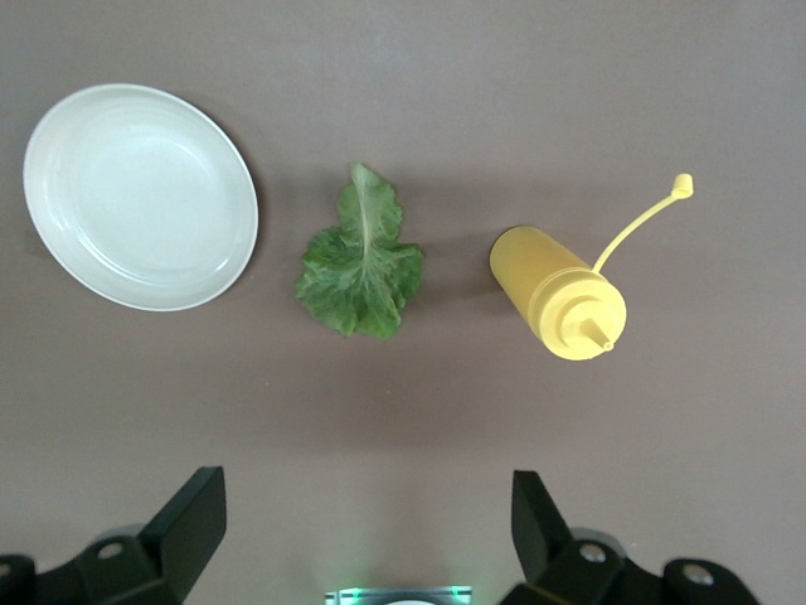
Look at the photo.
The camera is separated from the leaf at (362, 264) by 0.462 m.
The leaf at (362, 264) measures 0.109 m across.
